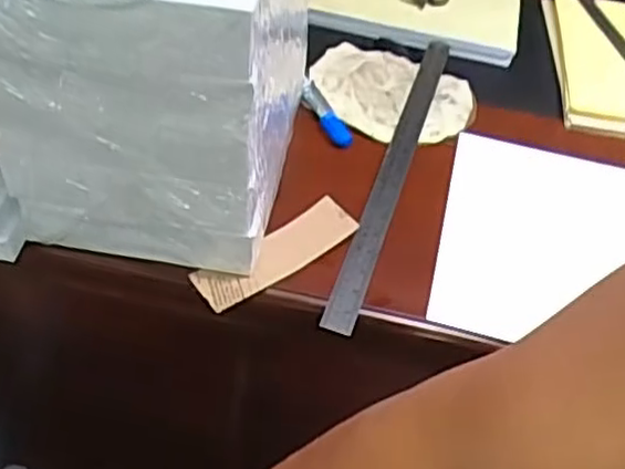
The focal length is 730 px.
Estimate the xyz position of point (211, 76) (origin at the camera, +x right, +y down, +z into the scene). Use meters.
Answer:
(-0.069, -0.108, 0.502)

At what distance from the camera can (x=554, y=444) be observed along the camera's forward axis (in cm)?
28.5

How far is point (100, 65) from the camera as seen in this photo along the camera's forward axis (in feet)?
1.656

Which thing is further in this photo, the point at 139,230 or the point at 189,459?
the point at 189,459

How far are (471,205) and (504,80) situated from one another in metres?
0.306

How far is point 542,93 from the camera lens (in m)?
1.159

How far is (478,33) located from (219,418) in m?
0.723

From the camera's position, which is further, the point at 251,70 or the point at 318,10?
the point at 318,10

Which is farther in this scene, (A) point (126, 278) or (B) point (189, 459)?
(B) point (189, 459)

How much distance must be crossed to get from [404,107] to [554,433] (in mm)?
591

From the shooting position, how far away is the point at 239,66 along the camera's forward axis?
49.6cm

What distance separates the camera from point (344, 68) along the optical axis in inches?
34.35

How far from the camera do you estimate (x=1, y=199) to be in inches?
24.41

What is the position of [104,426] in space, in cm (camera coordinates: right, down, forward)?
(-33.2, 30.7, 116.1)

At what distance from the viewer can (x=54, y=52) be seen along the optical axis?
1.637ft

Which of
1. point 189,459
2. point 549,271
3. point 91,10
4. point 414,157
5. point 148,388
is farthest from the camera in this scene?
point 189,459

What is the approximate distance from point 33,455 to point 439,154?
2.631 ft

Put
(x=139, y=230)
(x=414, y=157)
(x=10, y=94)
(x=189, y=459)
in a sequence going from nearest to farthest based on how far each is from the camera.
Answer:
(x=10, y=94) → (x=139, y=230) → (x=414, y=157) → (x=189, y=459)

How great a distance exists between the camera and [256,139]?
0.563 meters

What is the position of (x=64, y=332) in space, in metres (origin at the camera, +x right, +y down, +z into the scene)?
(-0.346, 0.137, 1.011)

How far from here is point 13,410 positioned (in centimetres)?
108.6

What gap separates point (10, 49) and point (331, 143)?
39.1cm

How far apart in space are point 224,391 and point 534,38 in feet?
2.301
